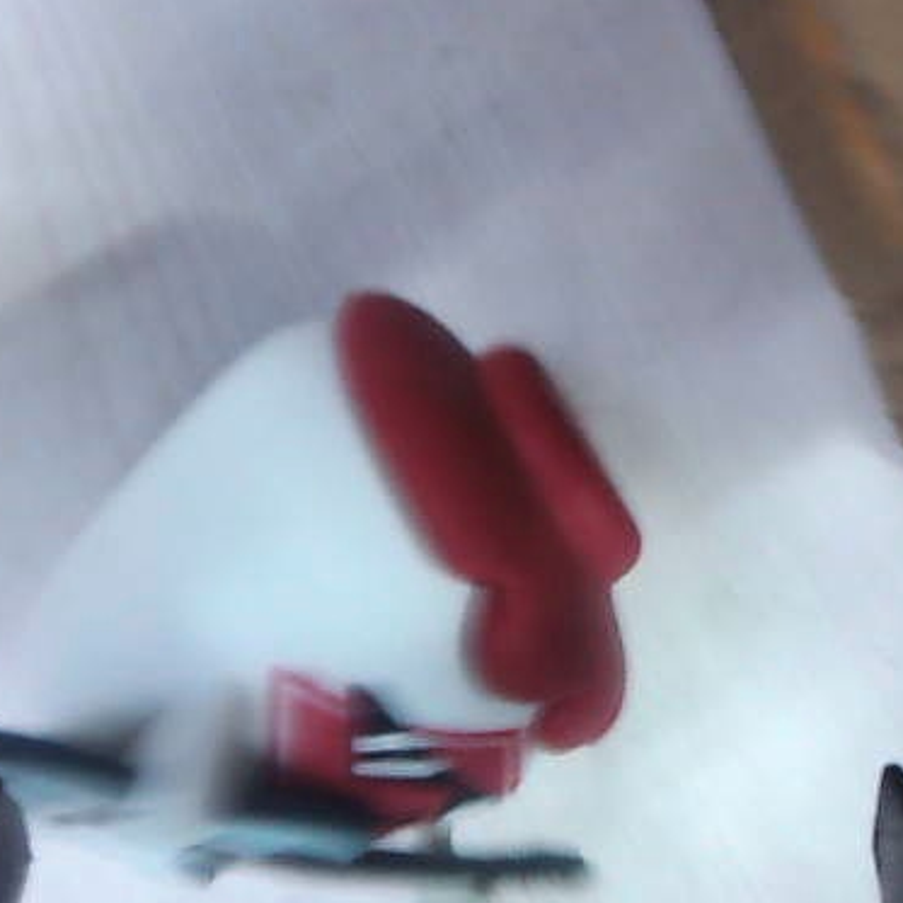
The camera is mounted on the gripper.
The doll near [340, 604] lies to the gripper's left.
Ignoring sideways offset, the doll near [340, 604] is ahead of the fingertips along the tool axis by 2.3 cm.
